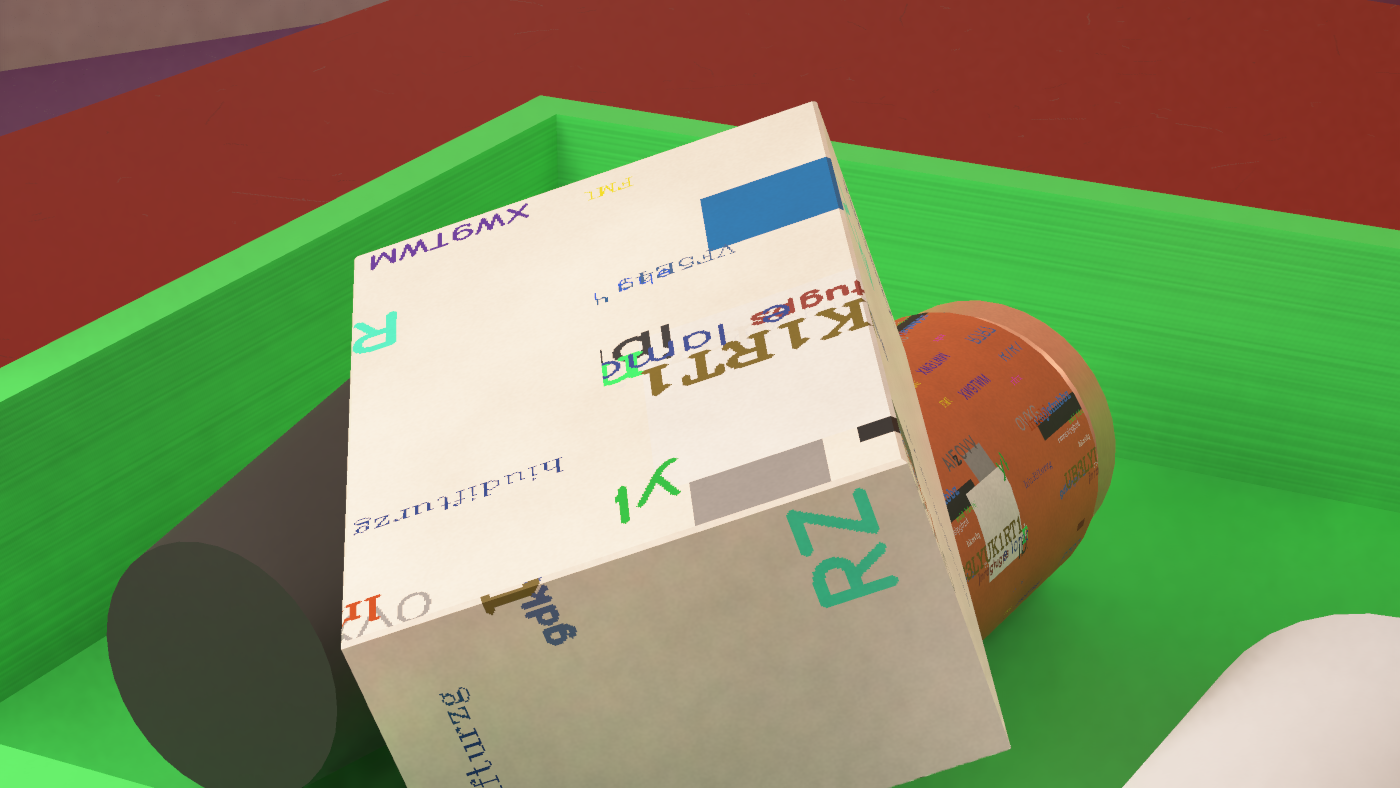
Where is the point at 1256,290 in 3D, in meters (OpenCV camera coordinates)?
(0.145, -0.027, 0.866)

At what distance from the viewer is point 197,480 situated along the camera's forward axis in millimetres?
830

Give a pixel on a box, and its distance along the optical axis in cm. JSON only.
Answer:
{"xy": [654, 492], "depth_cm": 57.0}

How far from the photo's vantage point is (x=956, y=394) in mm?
763

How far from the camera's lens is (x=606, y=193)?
0.673 metres

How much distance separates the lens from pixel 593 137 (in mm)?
951

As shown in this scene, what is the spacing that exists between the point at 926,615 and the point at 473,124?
25.64 inches

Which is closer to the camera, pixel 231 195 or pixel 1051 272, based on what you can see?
pixel 1051 272

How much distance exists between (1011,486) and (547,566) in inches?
8.57

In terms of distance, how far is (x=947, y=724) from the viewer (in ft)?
1.902

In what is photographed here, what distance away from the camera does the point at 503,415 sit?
61.0 cm

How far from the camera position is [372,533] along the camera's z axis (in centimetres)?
59.0

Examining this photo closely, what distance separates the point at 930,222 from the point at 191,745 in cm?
28.9

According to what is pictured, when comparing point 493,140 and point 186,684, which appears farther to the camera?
point 493,140

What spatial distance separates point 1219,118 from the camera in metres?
1.193

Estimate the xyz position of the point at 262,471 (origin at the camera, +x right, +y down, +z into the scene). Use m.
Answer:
(-0.094, 0.017, 0.714)

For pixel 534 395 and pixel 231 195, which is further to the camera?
pixel 231 195

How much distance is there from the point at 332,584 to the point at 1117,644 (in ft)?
0.687
